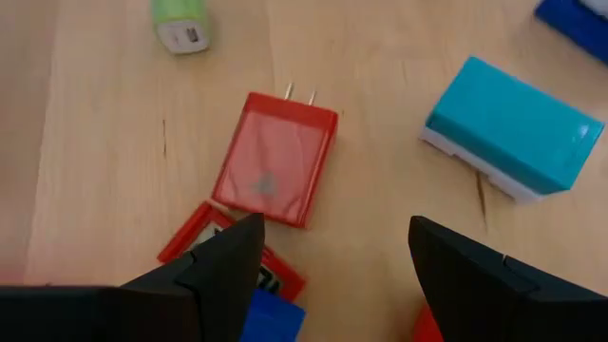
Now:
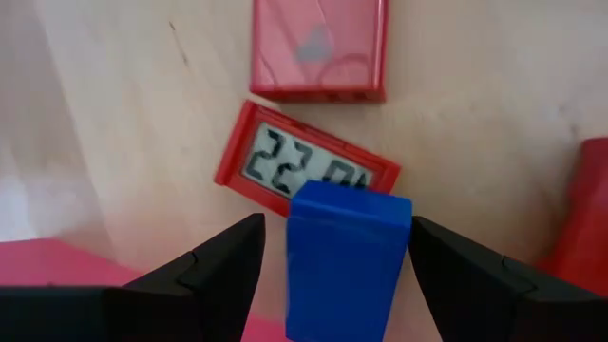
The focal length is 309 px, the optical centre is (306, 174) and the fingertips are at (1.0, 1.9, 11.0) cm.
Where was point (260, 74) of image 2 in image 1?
[223, 188]
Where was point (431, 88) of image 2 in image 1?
[340, 229]
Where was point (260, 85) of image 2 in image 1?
[220, 196]
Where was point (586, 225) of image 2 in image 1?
out of view
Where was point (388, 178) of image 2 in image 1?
[293, 288]
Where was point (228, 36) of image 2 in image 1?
[206, 148]
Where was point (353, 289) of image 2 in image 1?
out of view
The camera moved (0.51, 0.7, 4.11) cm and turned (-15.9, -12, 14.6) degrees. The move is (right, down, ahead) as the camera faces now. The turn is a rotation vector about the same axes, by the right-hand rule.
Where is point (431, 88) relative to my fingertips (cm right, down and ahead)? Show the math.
Same point in image 1: (340, 229)
Lens distortion: small
With the camera's turn undone = (340, 229) rotated by (15.9, 12, -14.6) degrees = (410, 124)
Disparity in y = 124 − 88 = 36 px
Pixels from centre = 124 − 174 = -50 px
Depth = (focal length × move down − pixels from centre × move ahead) / disparity = (309 × 0.7 − (-50) × 4.11) / 36 = (216.3 − (-205.5)) / 36 = 421.8 / 36 = 11.7 cm
Right of the camera = (x − centre x) × depth / focal length = (431 − 306) × 11.7 / 309 = 4.7 cm
Down from the camera = (y − centre y) × depth / focal length = (88 − 174) × 11.7 / 309 = -3.3 cm
From the fingertips = (right, down, depth) − fingertips = (4.7, -3.3, 11.7) − (1.0, 1.9, 11.0) = (3.7, -5.2, 0.7) cm
Is that point where the fingertips would close? no
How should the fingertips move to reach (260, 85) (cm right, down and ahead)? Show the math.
Same point in image 1: (220, 196)
Lens distortion: small
With the camera's turn undone = (220, 196) rotated by (15.9, 12, -14.6) degrees = (283, 123)
Disparity in y = 123 − 85 = 38 px
Pixels from centre = 123 − 174 = -51 px
Depth = (focal length × move down − pixels from centre × move ahead) / disparity = (309 × 0.7 − (-51) × 4.11) / 38 = (216.3 − (-209.61)) / 38 = 425.91 / 38 = 11.2 cm
Right of the camera = (x − centre x) × depth / focal length = (260 − 306) × 11.2 / 309 = -1.7 cm
Down from the camera = (y − centre y) × depth / focal length = (85 − 174) × 11.2 / 309 = -3.2 cm
From the fingertips = (right, down, depth) − fingertips = (-1.7, -3.2, 11.2) − (1.0, 1.9, 11.0) = (-2.7, -5.1, 0.2) cm
Is that point where the fingertips would close? no
